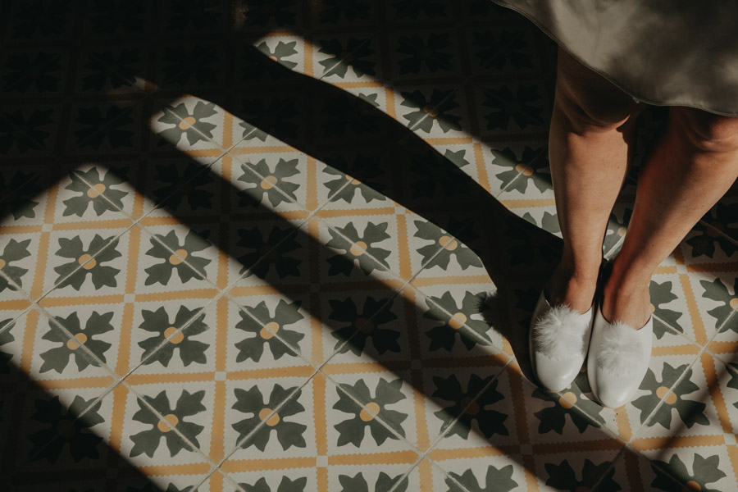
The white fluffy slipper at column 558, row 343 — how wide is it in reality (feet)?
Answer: 0.3ft
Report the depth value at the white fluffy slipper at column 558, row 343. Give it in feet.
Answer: 4.8ft
